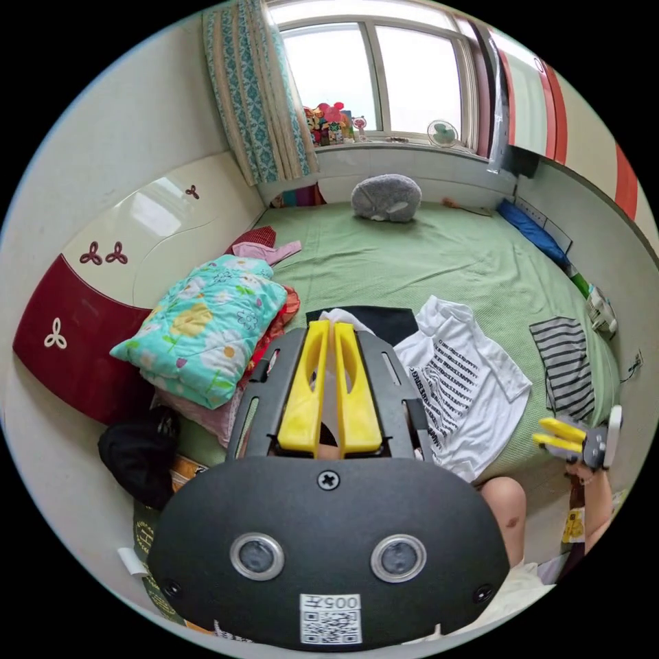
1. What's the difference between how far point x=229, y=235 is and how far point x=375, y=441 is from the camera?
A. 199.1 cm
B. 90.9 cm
B.
